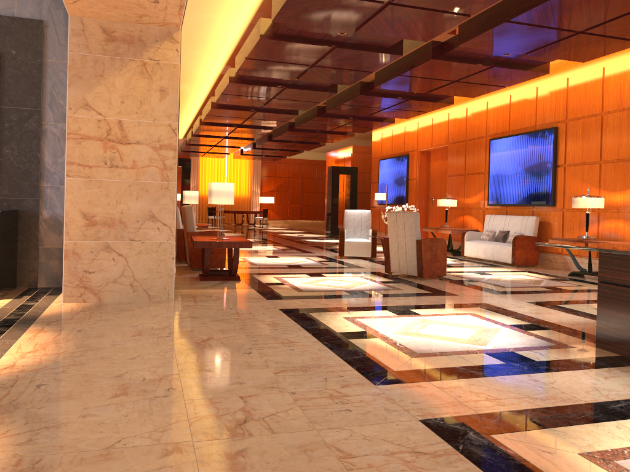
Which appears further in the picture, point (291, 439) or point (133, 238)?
point (133, 238)

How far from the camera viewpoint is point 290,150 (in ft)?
73.9

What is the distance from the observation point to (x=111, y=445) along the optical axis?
218 cm

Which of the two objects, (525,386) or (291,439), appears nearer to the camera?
(291,439)

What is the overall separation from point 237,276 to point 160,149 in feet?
7.79

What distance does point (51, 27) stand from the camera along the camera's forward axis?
20.0ft

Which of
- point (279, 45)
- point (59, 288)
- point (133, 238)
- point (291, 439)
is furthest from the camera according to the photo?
point (279, 45)

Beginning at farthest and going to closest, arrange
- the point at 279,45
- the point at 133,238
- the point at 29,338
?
the point at 279,45 > the point at 133,238 > the point at 29,338

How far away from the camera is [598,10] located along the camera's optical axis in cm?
610

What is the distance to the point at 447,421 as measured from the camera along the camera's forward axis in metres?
2.54

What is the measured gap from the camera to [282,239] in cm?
1648

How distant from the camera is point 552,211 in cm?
1004

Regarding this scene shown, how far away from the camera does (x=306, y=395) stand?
9.31 ft

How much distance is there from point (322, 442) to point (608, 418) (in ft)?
4.70

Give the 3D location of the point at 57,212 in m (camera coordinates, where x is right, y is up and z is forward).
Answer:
(-2.90, 0.01, 6.15)

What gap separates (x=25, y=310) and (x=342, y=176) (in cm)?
1837

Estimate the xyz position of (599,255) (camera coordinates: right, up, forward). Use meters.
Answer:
(2.11, -0.30, 4.04)

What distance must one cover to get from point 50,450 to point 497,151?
1087 cm

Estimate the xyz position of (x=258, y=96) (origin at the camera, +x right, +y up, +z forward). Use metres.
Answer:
(-1.18, 2.47, 11.44)

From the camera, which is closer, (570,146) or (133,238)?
(133,238)

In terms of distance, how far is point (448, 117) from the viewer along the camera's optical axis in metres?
13.6

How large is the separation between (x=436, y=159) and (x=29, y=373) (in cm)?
1296

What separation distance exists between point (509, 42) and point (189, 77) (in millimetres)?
8642
